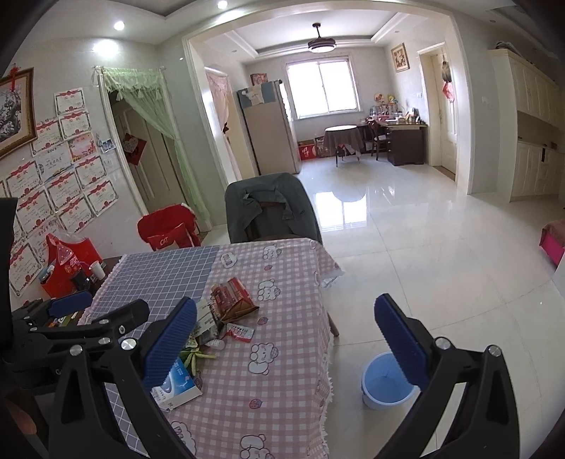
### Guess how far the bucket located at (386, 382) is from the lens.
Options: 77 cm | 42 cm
77 cm

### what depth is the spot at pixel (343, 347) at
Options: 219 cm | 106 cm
106 cm

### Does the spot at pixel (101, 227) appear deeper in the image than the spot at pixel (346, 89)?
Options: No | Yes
No

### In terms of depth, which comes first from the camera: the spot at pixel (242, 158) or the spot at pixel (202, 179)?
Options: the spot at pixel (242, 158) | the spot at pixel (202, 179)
the spot at pixel (202, 179)

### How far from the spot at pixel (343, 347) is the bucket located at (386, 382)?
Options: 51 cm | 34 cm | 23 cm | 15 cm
34 cm

